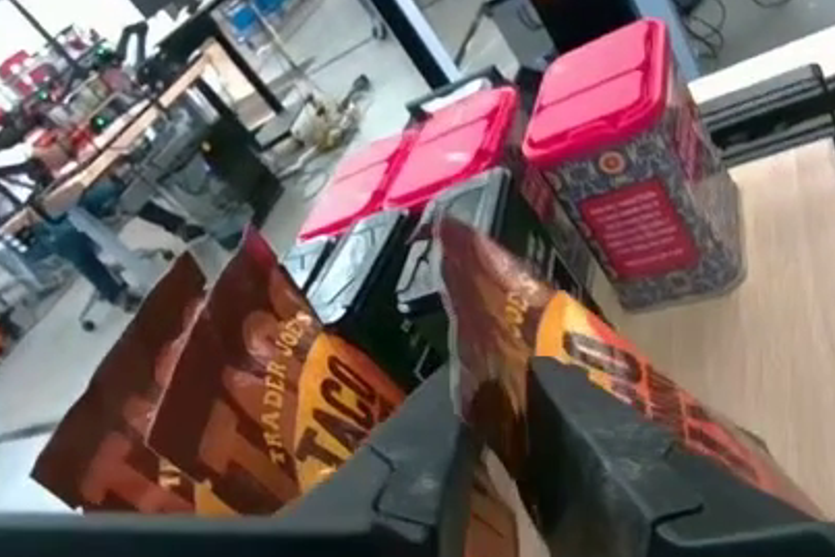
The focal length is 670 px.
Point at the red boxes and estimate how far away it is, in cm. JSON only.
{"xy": [635, 162], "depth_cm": 20.5}
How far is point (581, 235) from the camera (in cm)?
23.3
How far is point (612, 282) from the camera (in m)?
0.247
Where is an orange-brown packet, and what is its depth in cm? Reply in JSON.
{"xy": [572, 359], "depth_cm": 9.8}
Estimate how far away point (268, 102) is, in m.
4.361
